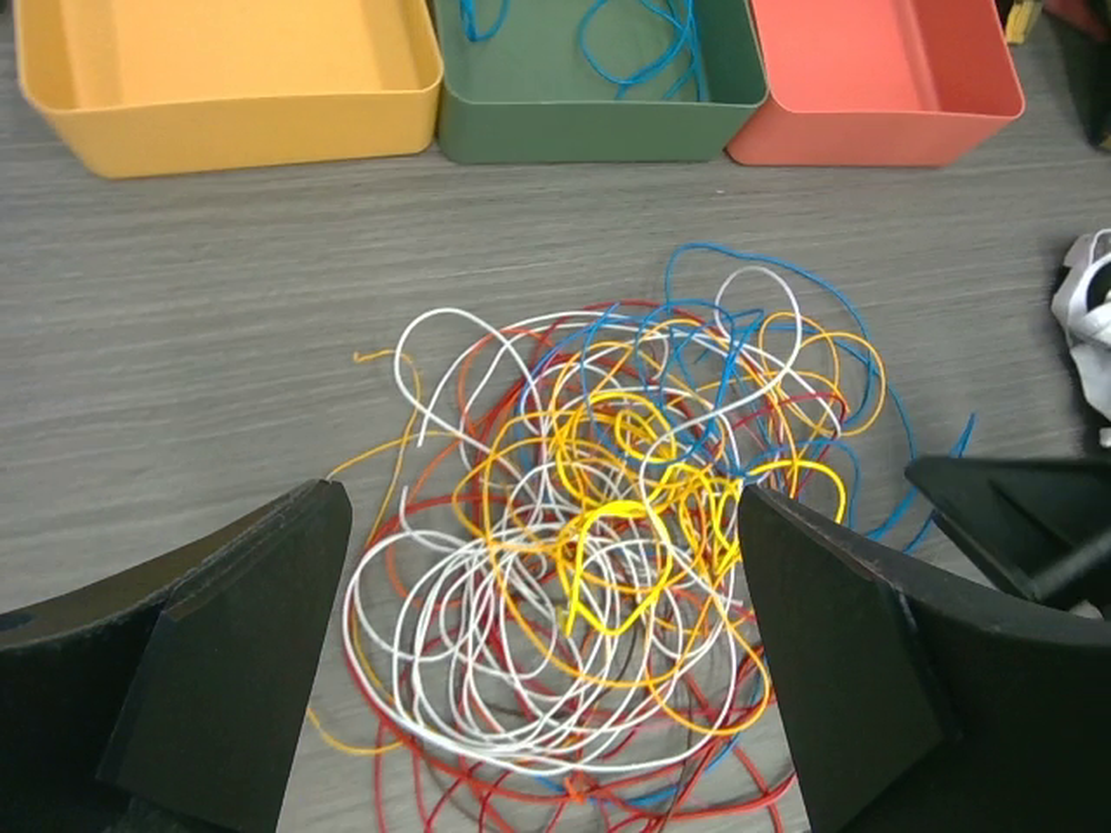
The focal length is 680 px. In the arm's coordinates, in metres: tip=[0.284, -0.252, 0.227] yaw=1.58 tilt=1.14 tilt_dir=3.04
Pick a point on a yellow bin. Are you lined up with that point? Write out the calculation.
Yellow bin: at (151, 87)
Spot straight below the gripper: (458, 551)
Error right in the picture ≈ -0.168 m
Error up in the picture ≈ 0.240 m
Picture right, in the arm's axes = (cos(yaw), sin(yaw)) = (cos(1.58), sin(1.58)) = (-0.009, 1.000)
Picture up, in the arm's axes = (-sin(yaw), cos(yaw)) = (-1.000, -0.009)
Move = error right × picture right + error up × picture up = -0.168 × (-0.009, 1.000) + 0.240 × (-1.000, -0.009) = (-0.238, -0.170) m
Target = tip + move = (0.284, -0.252) + (-0.238, -0.170) = (0.046, -0.422) m
Distance to move = √((-0.238)² + (-0.170)²) = 0.292 m
Lined up (within 0.02 m)? 0.292 ≥ 0.02, so no
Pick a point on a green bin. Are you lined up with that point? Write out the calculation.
Green bin: at (511, 120)
Spot straight below the gripper: (458, 551)
Error right in the picture ≈ 0.017 m
Error up in the picture ≈ 0.218 m
Picture right, in the arm's axes = (cos(yaw), sin(yaw)) = (cos(1.58), sin(1.58)) = (-0.009, 1.000)
Picture up, in the arm's axes = (-sin(yaw), cos(yaw)) = (-1.000, -0.009)
Move = error right × picture right + error up × picture up = 0.017 × (-0.009, 1.000) + 0.218 × (-1.000, -0.009) = (-0.218, 0.015) m
Target = tip + move = (0.284, -0.252) + (-0.218, 0.015) = (0.066, -0.237) m
Distance to move = √((-0.218)² + 0.015²) = 0.219 m
Lined up (within 0.02 m)? 0.219 ≥ 0.02, so no
